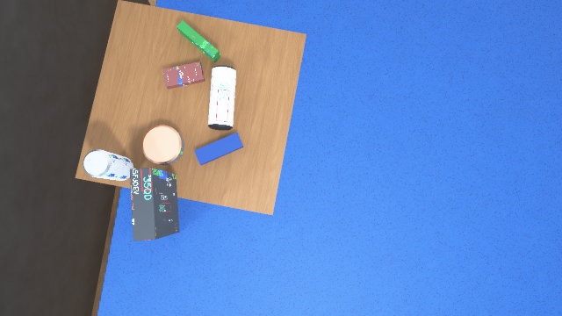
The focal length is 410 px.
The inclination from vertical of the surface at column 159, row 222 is 0 deg.
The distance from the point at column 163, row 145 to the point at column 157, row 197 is 16.4 cm.
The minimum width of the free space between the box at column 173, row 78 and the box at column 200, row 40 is 2.2 cm.
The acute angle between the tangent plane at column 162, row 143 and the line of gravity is 90 deg.
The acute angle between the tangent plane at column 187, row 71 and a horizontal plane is 0 deg.
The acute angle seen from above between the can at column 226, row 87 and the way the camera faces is 1 deg.
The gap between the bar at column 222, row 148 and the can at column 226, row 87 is 1.1 cm.
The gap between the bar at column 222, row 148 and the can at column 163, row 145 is 2.5 cm.
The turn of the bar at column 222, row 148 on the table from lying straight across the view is 24 deg.
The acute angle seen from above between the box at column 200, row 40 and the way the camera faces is 53 deg.
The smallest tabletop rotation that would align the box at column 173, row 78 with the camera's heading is 74 deg.
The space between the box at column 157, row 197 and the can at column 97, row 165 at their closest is 5.4 cm.
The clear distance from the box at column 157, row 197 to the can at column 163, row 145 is 2.1 cm.
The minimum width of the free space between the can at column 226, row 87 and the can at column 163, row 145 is 6.4 cm.
